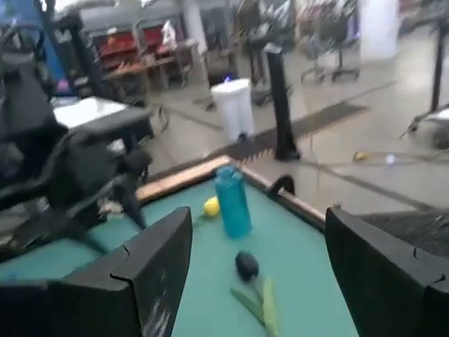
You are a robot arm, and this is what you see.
[INFO] end effector approach offset of the long green leaf at pixel column 253, row 308 (mm): 236
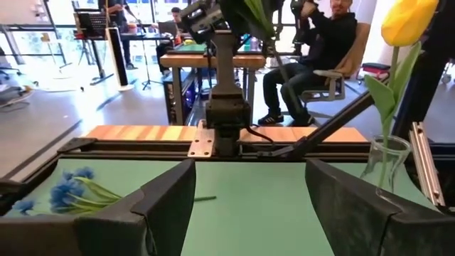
[INFO] end effector approach offset of the yellow bud (mm): 104
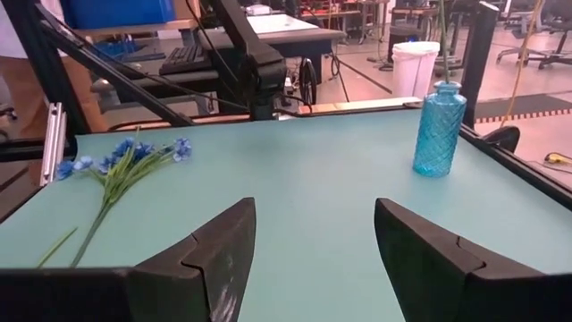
[INFO] end effector approach offset of the green stem at pixel column 66, row 236 (mm): 210
